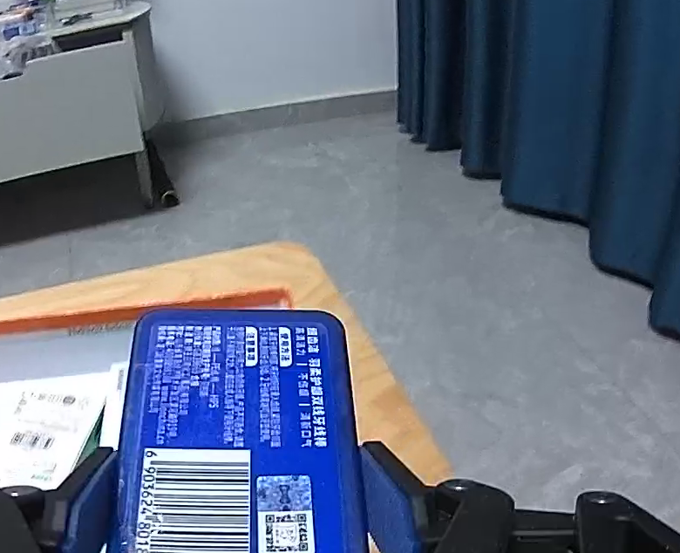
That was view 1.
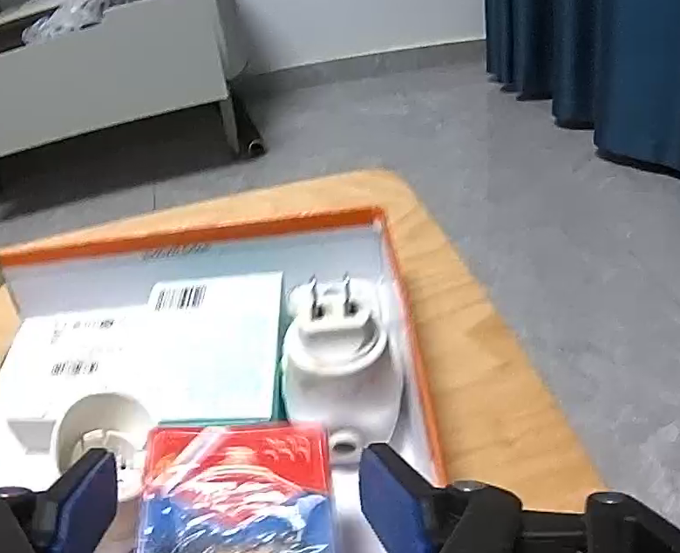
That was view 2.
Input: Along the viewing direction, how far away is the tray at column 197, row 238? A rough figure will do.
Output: around 344mm
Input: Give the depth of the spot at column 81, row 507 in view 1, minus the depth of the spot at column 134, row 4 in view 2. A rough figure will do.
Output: -994mm
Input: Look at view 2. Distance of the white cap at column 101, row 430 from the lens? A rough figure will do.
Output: around 228mm
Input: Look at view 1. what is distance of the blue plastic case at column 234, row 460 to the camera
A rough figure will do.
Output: around 126mm
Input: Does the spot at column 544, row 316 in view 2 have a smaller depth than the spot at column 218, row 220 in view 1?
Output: yes
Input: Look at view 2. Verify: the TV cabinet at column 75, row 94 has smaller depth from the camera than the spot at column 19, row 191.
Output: yes
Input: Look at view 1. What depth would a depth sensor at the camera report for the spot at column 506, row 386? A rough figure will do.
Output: around 928mm
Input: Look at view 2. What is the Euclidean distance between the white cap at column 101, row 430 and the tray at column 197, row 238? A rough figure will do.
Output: around 141mm
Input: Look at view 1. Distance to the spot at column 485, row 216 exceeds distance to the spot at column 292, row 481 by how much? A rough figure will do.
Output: around 1251mm
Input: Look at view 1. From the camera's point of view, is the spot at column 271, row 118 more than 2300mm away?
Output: no
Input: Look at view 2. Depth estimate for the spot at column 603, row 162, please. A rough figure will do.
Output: around 1284mm
